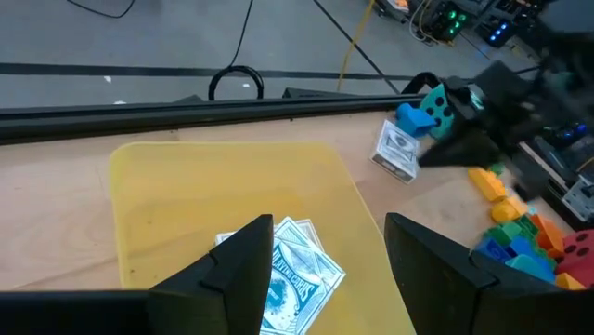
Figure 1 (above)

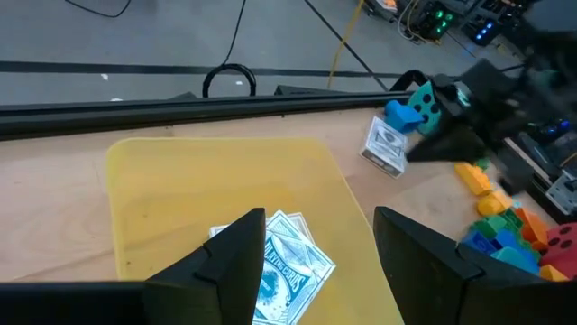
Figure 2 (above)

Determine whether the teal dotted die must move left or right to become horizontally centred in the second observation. left
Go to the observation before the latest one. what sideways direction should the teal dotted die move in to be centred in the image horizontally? left
